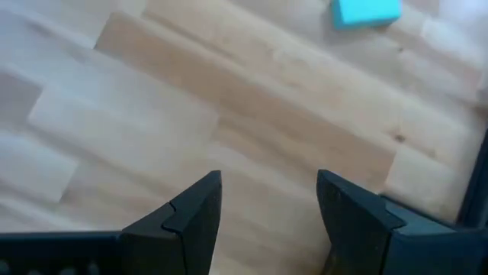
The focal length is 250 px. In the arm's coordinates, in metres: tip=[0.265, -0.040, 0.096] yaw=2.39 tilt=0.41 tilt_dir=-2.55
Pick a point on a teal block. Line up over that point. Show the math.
Teal block: at (366, 11)
Going straight down, the gripper lands at: (248, 164)
Error right in the picture ≈ 0.107 m
Error up in the picture ≈ 0.141 m
Picture right, in the arm's axes = (cos(yaw), sin(yaw)) = (cos(2.39), sin(2.39)) = (-0.731, 0.683)
Picture up, in the arm's axes = (-sin(yaw), cos(yaw)) = (-0.683, -0.731)
Move = error right * picture right + error up * picture up = 0.107 * (-0.731, 0.683) + 0.141 * (-0.683, -0.731) = (-0.175, -0.030) m
Goal = tip + move = (0.265, -0.040) + (-0.175, -0.030) = (0.090, -0.070) m
Distance to move = sqrt((-0.175)^2 + (-0.030)^2) = 0.178 m
Lined up before the move (within 0.02 m)? 0.178 >= 0.02, so no
